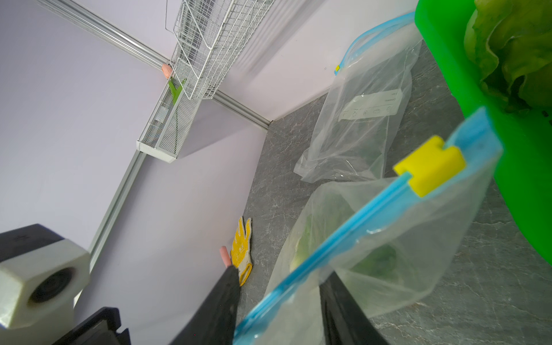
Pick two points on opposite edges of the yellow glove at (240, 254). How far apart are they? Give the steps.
Actual size ≈ 21.1 cm
Edges: (240, 217), (241, 285)
Size in pixels = √((241 - 240)² + (285 - 217)²) = 68 px
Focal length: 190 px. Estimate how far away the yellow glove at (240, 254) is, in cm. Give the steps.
Distance from the camera = focal length × actual size / size in pixels = 190 × 21.1 / 68 = 59.0 cm
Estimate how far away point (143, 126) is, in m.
0.642
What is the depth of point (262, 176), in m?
0.694
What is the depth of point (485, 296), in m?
0.192
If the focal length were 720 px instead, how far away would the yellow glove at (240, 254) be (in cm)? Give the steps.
Distance from the camera = focal length × actual size / size in pixels = 720 × 21.1 / 68 = 223.4 cm
